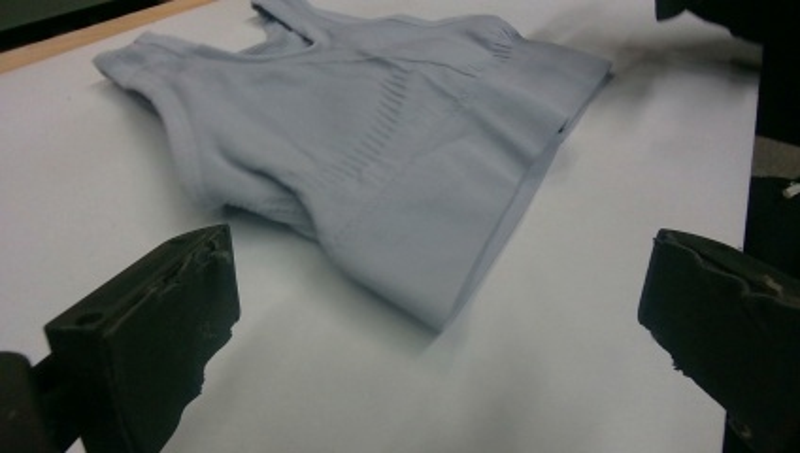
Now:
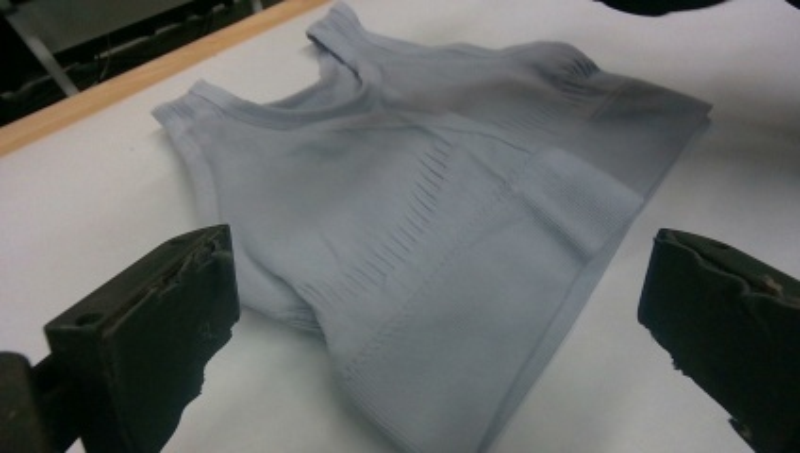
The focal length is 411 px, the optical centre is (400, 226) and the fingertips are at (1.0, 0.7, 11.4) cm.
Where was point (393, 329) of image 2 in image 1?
[373, 208]
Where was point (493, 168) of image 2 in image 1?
[446, 90]
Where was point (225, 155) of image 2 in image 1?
[189, 82]
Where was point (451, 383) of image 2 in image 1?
[427, 253]
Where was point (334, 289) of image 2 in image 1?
[315, 178]
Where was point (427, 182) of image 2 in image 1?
[389, 100]
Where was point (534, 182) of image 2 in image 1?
[482, 100]
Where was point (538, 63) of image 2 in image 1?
[471, 30]
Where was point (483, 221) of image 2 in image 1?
[441, 131]
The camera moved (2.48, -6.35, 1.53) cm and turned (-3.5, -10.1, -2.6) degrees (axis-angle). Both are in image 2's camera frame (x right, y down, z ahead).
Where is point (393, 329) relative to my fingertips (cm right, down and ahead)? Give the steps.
Same point in image 1: (373, 208)
Lens distortion: small
Without the rotation = (373, 208) rotated by (3.5, 10.1, 2.6) degrees = (447, 183)
Disparity in y = 183 - 329 = -146 px
Pixels from centre = 183 - 226 = -43 px
Depth = (focal length * move down - pixels from centre * move ahead) / disparity = (411 * (-6.35) - (-43) * 1.53) / (-146) = (-2609.85 - (-65.79)) / (-146) = -2544.06 / (-146) = 17.4 cm
Right of the camera = (x - centre x) * depth / focal length = (393 - 400) * 17.4 / 411 = -0.3 cm
Down from the camera = (y - centre y) * depth / focal length = (329 - 226) * 17.4 / 411 = 4.4 cm
Offset = (right, down, depth) - fingertips = (-0.3, 4.4, 17.4) - (1.0, 0.7, 11.4) = (-1.3, 3.7, 6.0) cm
Would the fingertips close on that exact spot? no
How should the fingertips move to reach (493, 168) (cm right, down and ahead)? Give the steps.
Same point in image 1: (446, 90)
Lens distortion: small
Without the rotation = (446, 90) rotated by (3.5, 10.1, 2.6) degrees = (531, 60)
Disparity in y = 60 - 168 = -108 px
Pixels from centre = 60 - 226 = -166 px
Depth = (focal length * move down - pixels from centre * move ahead) / disparity = (411 * (-6.35) - (-166) * 1.53) / (-108) = (-2609.85 - (-253.98)) / (-108) = -2355.87 / (-108) = 21.8 cm
Right of the camera = (x - centre x) * depth / focal length = (493 - 400) * 21.8 / 411 = 4.9 cm
Down from the camera = (y - centre y) * depth / focal length = (168 - 226) * 21.8 / 411 = -3.1 cm
Offset = (right, down, depth) - fingertips = (4.9, -3.1, 21.8) - (1.0, 0.7, 11.4) = (3.9, -3.8, 10.4) cm
Would the fingertips close on that exact spot? no
